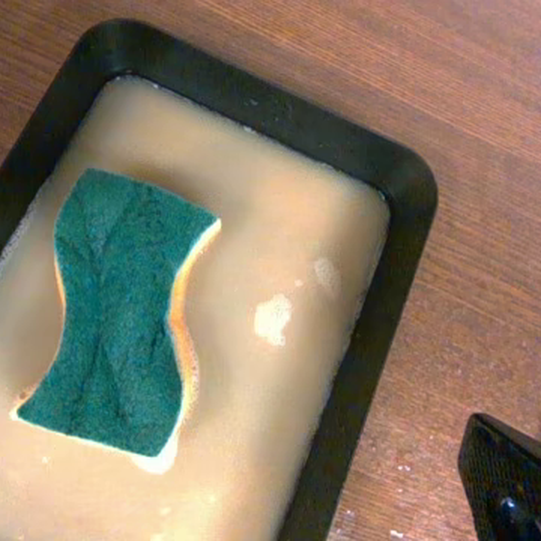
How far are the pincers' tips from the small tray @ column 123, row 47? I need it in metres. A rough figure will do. roughly 0.22 metres
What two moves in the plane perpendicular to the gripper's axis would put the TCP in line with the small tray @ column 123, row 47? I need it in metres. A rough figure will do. 0.05 metres to the left; 0.07 metres up
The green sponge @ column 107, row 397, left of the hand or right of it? left
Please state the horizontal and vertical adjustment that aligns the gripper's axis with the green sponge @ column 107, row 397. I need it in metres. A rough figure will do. 0.05 metres to the left; 0.06 metres down
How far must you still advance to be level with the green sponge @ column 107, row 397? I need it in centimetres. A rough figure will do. roughly 9 centimetres
